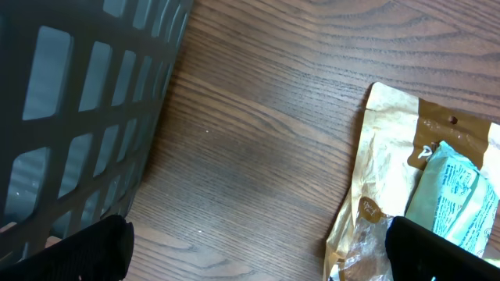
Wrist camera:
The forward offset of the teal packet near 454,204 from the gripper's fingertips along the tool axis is eighty-two millimetres.
